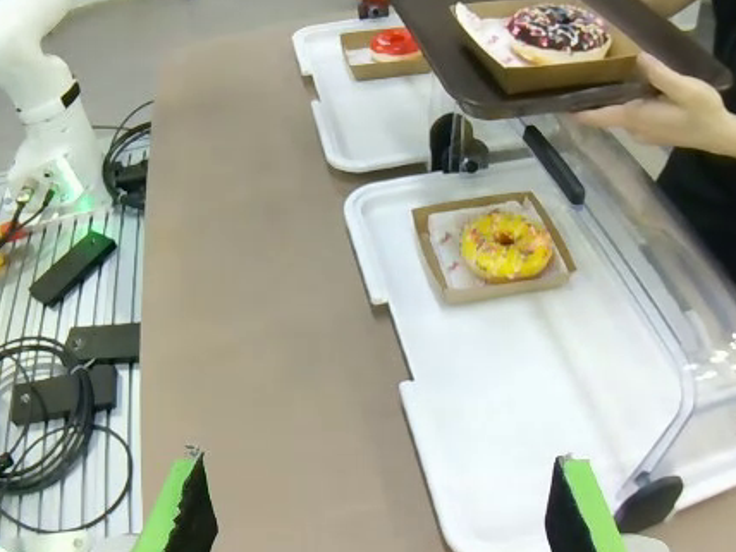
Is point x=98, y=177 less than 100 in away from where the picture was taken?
yes
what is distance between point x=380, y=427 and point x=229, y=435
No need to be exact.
The distance is about 14 cm.
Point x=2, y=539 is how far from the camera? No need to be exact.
It's 59 cm away.
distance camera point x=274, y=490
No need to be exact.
Looks like 49 cm.
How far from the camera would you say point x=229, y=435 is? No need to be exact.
It's roughly 53 cm from the lens.
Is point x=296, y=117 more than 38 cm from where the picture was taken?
yes
